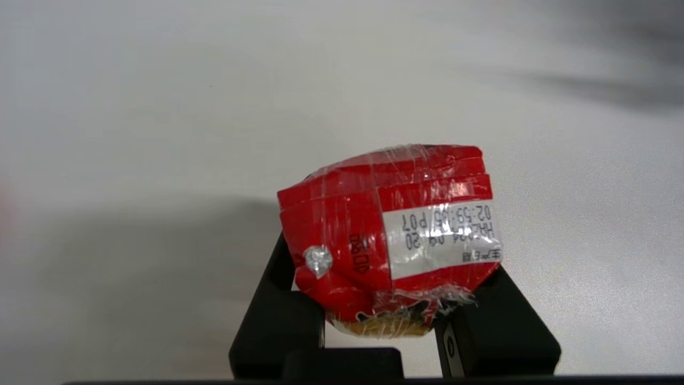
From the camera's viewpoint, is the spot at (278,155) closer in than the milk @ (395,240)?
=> nope
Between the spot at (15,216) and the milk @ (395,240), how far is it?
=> 212 mm
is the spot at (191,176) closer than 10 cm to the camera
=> nope
